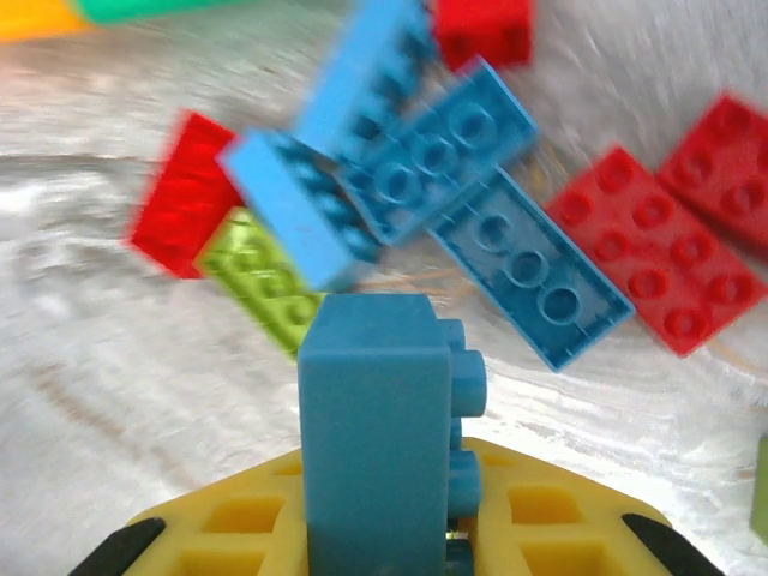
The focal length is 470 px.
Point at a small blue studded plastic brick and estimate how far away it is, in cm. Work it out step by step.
Pixel: (276, 174)
Endpoints: (271, 230), (334, 182)
Size in pixels = √((334 − 271)² + (230 − 182)²) = 79 px
Physical size ≈ 3.0 cm
Depth = focal length × physical size / size in pixels = 470 × 3.0 / 79 = 17.8 cm
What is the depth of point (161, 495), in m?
0.220
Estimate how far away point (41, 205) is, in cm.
24.4
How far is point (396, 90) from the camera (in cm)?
17.1
